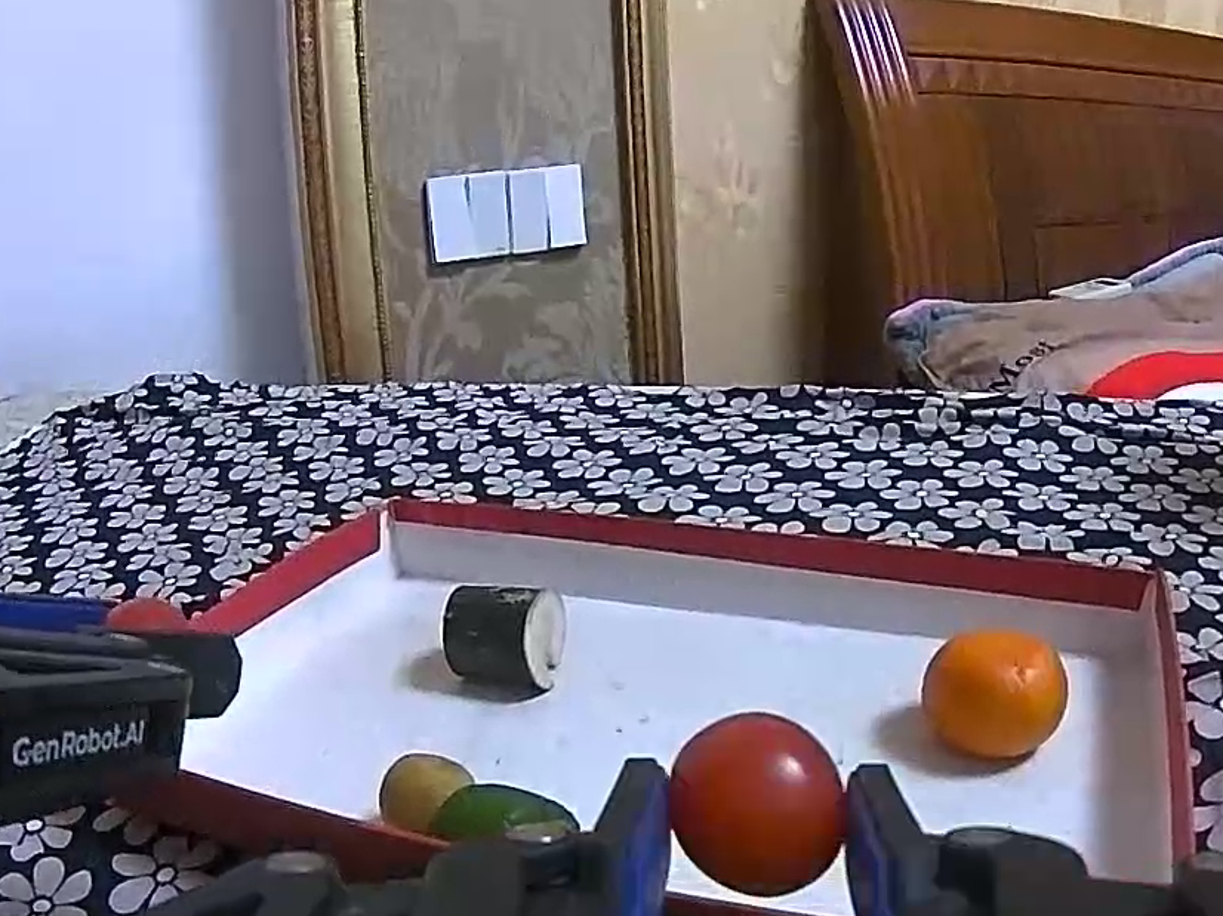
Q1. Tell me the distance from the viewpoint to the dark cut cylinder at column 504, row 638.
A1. 37 centimeters

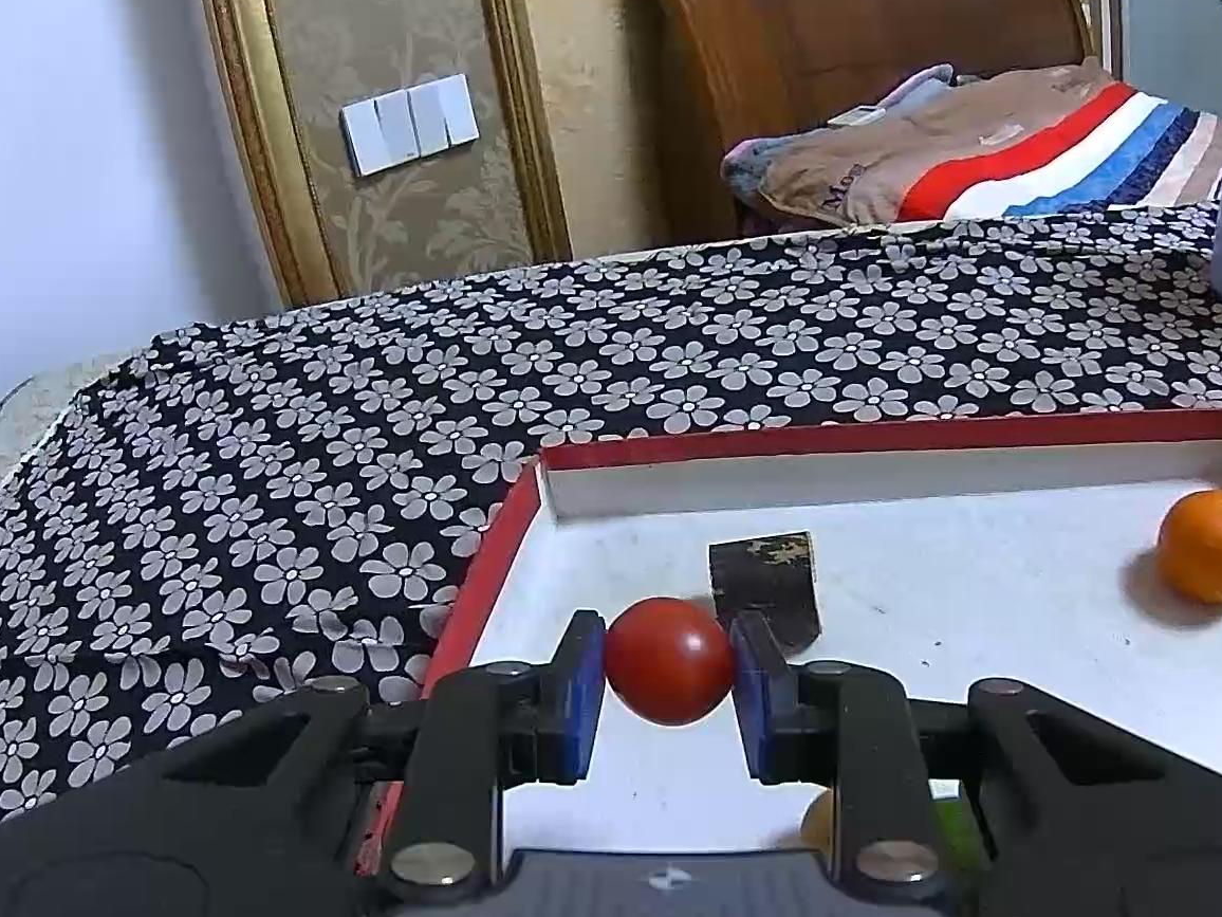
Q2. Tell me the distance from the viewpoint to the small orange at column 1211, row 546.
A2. 23 centimeters

